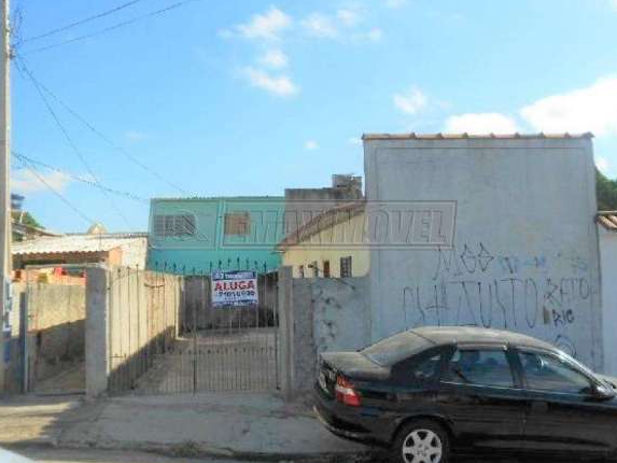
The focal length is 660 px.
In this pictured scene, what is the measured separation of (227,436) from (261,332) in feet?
45.3

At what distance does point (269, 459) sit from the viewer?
7402 mm

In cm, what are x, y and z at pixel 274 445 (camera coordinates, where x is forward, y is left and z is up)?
(771, 40, -249)

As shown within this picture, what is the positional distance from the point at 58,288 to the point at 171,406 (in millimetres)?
5167

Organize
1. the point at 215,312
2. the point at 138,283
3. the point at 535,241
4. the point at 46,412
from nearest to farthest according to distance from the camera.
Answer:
the point at 46,412, the point at 535,241, the point at 138,283, the point at 215,312

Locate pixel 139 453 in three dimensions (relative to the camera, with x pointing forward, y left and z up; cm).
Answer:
(738, 189, -249)

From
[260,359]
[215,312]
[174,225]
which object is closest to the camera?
[260,359]

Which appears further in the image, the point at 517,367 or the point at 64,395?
the point at 64,395

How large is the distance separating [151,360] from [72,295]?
2.21 meters

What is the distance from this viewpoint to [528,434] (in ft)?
22.4

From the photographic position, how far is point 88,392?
9.63 meters

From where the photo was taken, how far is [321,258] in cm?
1778

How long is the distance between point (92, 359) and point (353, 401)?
465 cm

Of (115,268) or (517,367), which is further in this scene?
(115,268)

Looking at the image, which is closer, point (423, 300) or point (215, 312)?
point (423, 300)

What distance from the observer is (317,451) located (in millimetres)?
7532

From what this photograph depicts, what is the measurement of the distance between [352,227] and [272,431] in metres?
5.18

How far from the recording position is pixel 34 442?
7.55m

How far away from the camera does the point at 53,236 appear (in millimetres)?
32918

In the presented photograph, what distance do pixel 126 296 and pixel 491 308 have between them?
6067mm

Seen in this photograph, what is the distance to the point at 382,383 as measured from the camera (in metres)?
6.75

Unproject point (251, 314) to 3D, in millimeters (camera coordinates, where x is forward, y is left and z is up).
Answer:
(23723, 2047, -2994)

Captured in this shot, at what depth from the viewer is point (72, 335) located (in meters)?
14.1
